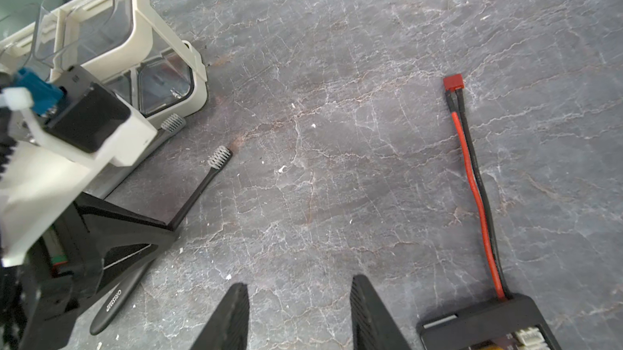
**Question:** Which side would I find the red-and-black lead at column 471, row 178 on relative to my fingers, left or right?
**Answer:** Right.

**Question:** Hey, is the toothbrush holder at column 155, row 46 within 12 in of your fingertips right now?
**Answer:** Yes.

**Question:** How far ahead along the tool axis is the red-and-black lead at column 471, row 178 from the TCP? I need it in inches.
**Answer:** 3.9 in.

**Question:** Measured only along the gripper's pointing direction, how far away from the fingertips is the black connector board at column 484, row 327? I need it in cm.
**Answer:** 3.5 cm.

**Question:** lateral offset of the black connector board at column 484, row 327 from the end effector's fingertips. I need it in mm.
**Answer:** Right by 111 mm.

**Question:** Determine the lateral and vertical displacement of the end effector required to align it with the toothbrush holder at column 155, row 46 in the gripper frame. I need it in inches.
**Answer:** Left by 4.7 in, up by 2.5 in.

